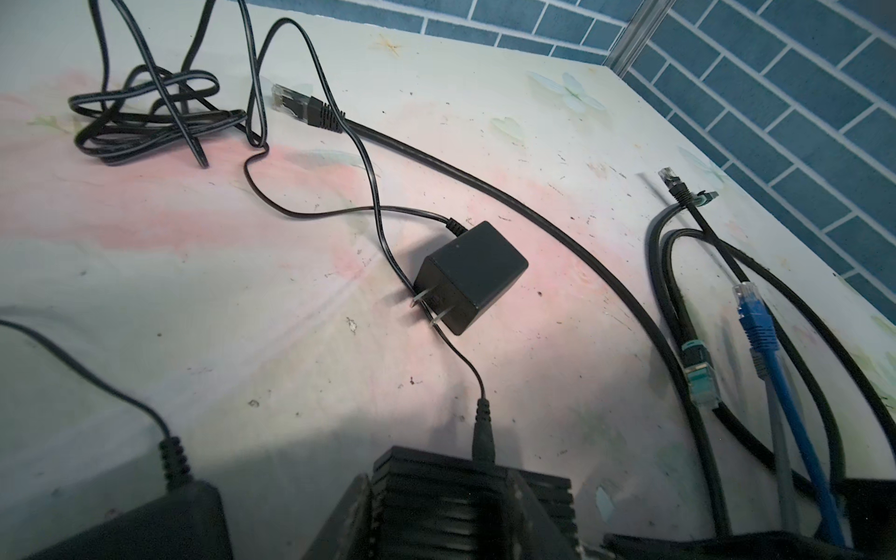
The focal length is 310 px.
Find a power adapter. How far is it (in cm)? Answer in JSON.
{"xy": [468, 273], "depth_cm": 15.0}
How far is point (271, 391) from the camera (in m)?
0.119
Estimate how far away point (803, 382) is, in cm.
24.7
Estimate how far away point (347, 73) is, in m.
0.252
